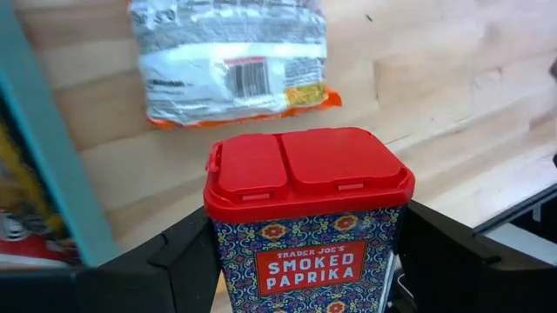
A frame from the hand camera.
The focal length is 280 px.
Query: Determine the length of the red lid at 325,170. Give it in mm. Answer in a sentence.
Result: The estimated length of the red lid at 325,170 is 60 mm.
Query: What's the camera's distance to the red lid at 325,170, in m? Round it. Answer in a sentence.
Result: From where the picture was taken, the red lid at 325,170 is about 0.08 m away.
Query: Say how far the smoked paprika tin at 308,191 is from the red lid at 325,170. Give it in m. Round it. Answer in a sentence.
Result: The distance of the smoked paprika tin at 308,191 from the red lid at 325,170 is about 0.01 m.
